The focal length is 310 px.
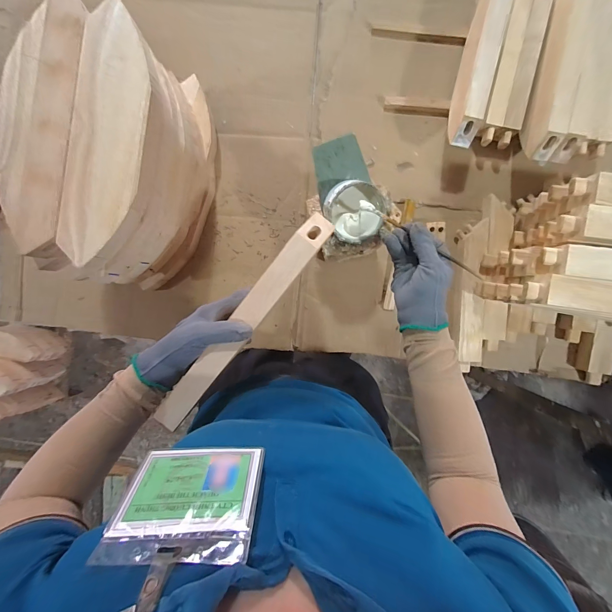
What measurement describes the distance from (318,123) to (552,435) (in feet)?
5.32

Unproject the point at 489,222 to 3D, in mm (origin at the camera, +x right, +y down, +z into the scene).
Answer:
(342, -155, 568)

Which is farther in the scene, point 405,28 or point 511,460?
point 511,460

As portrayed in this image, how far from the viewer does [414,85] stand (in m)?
0.61

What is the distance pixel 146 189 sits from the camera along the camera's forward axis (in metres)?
0.40

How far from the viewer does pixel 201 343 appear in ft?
1.12

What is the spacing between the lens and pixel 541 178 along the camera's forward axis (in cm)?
58.9

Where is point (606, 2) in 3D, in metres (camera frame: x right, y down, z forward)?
(0.480, -0.484, 0.488)

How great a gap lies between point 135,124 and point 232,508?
434 millimetres

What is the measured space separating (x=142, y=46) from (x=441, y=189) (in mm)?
525

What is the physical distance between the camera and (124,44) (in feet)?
1.24

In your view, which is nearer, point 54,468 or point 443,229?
point 54,468

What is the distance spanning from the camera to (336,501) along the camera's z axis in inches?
9.51

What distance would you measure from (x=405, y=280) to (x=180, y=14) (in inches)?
26.25

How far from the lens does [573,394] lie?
1353 mm

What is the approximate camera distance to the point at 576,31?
48.3cm

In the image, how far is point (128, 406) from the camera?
34.7 cm

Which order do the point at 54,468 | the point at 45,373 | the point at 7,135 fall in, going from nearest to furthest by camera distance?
the point at 54,468
the point at 7,135
the point at 45,373

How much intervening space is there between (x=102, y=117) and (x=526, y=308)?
0.73 metres

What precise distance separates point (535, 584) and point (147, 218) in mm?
540

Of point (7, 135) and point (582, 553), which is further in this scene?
point (582, 553)

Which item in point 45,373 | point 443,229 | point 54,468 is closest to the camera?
point 54,468

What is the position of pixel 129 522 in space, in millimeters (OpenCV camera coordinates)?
(-122, 150, 211)
